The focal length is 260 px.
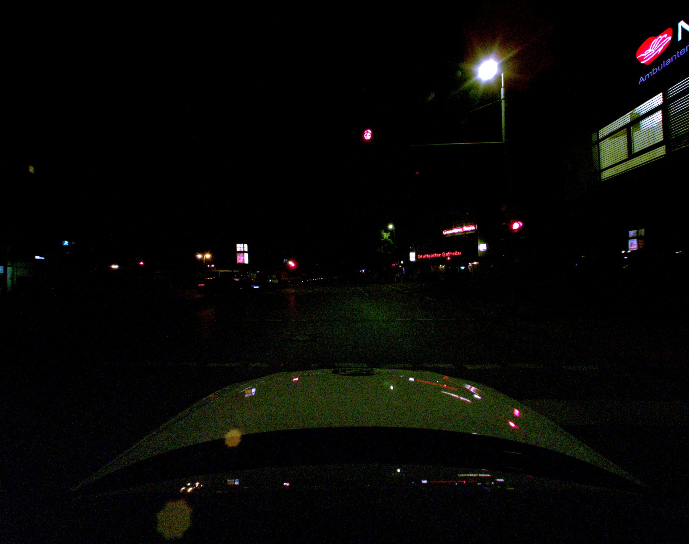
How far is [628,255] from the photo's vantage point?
13453 mm

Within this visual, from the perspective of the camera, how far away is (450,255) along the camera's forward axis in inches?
1202

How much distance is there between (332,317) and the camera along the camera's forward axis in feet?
28.5

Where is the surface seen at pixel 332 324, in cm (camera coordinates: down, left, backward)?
(159, 49, -765)

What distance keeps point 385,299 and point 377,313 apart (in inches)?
214

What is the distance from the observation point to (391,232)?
40.1 m

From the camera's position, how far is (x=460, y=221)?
1373 inches

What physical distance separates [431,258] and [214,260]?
1145 inches

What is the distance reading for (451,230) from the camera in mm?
35574

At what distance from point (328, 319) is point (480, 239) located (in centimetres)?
3068

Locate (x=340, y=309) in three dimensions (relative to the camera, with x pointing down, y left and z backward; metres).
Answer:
(1.59, 0.36, -10.57)

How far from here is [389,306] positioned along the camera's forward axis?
38.1 ft

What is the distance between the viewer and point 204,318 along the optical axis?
919 cm

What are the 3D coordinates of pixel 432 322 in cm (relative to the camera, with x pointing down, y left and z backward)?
(154, -250, -779)

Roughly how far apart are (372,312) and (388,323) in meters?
2.13

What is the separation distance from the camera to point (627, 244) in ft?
44.3

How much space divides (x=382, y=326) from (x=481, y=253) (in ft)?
100
